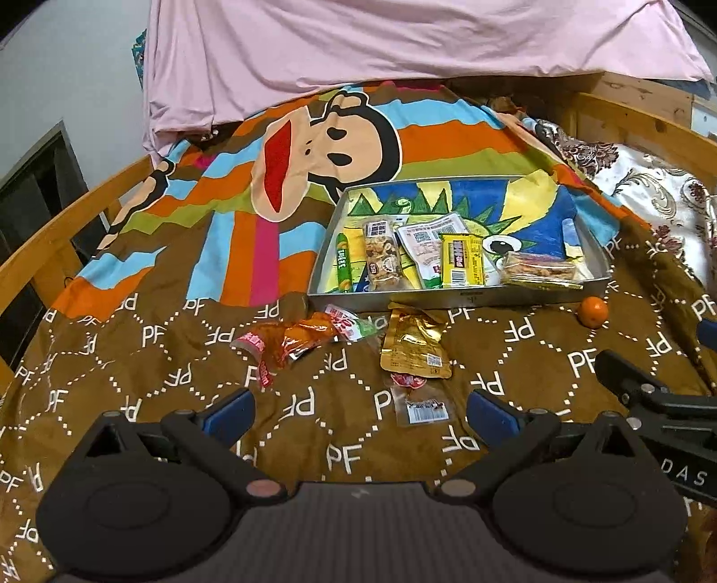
Question: Report the point-to-point distance between the brown blanket located at column 515, row 358 and the spot at column 568, row 76. I need it in millimeters.
Answer: 769 mm

Question: Report the depth value at the brown blanket located at column 515, row 358. I need it in millimeters.
Answer: 281 mm

Question: What depth would a depth sensor at the camera report for the spot at column 568, row 76, in millimeters?
Answer: 541 mm

Question: The spot at column 101, row 132 from the spot at column 541, row 428, distance, in millimeters?
Answer: 1569 mm

Question: Estimate how far from the lens the spot at column 342, row 130 is. I need it in millimeters.
Answer: 597 mm

